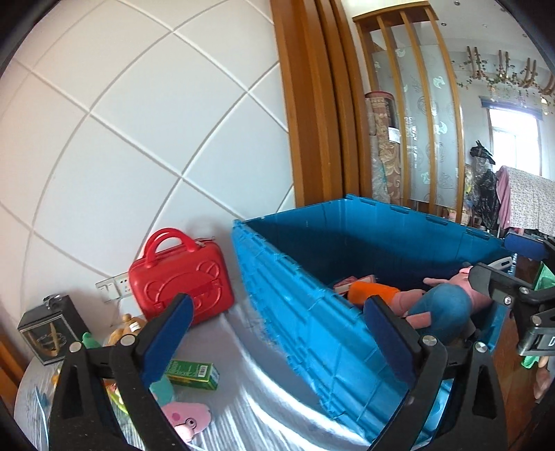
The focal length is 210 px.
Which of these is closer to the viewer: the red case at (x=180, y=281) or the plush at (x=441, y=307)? I'd say the plush.
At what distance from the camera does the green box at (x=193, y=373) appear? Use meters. Approximately 0.373 meters.
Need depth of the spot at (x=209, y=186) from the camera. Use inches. Roughly 27.9 inches.
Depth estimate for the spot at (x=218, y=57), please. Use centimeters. Around 57.5 centimeters.
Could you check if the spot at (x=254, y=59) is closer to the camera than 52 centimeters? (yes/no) no
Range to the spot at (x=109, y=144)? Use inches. Roughly 18.2 inches.
